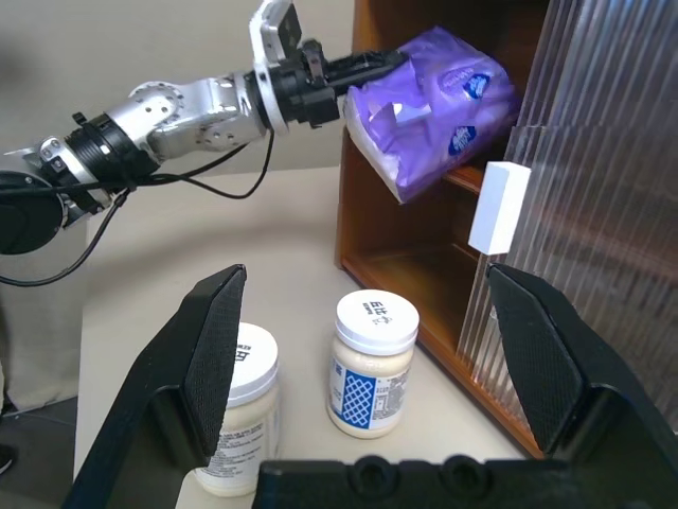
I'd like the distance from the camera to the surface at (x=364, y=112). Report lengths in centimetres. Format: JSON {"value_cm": 31.4}
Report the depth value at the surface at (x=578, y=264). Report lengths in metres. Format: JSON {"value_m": 0.232}
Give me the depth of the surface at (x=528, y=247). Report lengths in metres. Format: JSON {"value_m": 0.259}
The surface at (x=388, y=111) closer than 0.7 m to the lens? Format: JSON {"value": true}
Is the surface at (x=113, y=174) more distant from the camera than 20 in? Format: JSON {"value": false}
